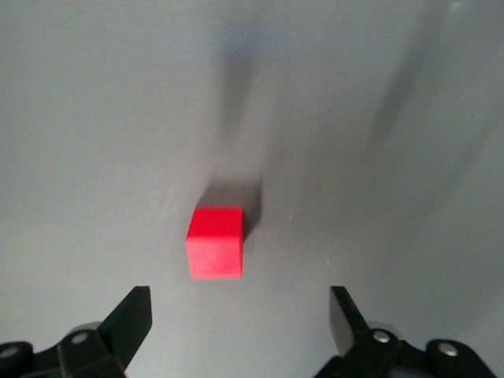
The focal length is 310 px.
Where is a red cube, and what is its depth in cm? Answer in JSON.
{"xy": [214, 239], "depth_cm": 19.1}
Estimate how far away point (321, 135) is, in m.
0.189
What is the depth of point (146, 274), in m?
0.251
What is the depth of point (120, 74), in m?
0.172
